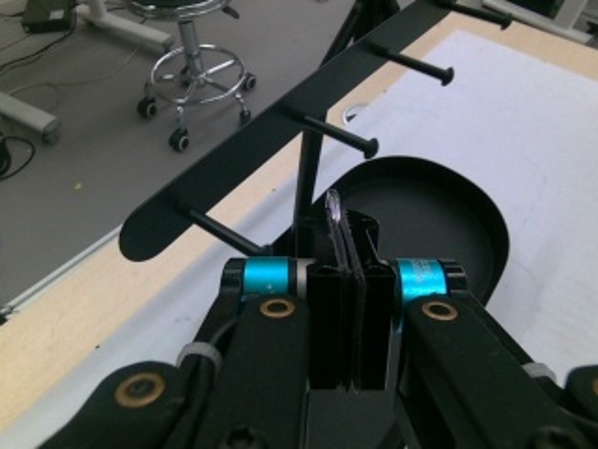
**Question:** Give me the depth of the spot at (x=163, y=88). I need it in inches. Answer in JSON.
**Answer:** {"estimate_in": 57.8}

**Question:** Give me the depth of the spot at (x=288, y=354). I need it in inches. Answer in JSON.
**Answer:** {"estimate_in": 2.4}

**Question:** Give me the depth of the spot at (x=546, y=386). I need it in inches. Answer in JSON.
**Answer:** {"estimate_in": 2.4}

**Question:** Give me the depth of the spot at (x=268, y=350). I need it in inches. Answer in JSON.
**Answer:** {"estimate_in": 2.4}

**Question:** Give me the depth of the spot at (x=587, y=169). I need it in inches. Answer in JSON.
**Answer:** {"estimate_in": 16.5}

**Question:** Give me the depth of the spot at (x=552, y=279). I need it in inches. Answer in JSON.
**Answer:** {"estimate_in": 13.4}

